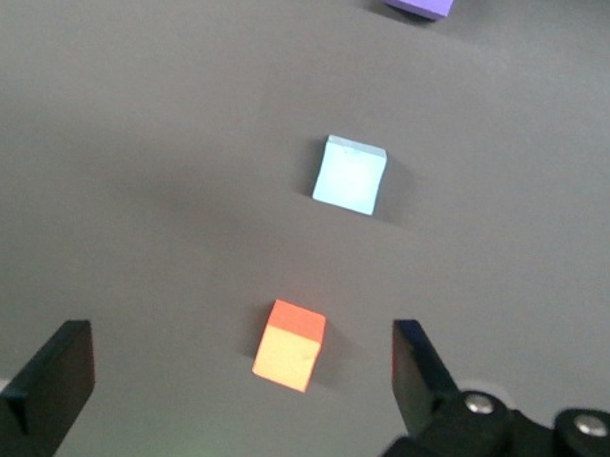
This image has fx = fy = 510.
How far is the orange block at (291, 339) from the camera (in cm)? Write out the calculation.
Physical size ~ 8.5 cm
Edge pixels: (278, 382), (302, 308)
Size in pixels = sqrt((302 - 278)**2 + (382 - 308)**2) = 78 px
Distance = focal length * physical size / size in pixels = 510 * 8.5 / 78 = 55.6 cm
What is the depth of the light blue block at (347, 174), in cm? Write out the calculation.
Physical size ~ 5.9 cm
Edge pixels: (321, 167), (380, 183)
Size in pixels = sqrt((380 - 321)**2 + (183 - 167)**2) = 61 px
Distance = focal length * physical size / size in pixels = 510 * 5.9 / 61 = 49.3 cm
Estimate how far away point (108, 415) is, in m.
0.678
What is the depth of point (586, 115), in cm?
51.3
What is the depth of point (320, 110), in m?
0.560
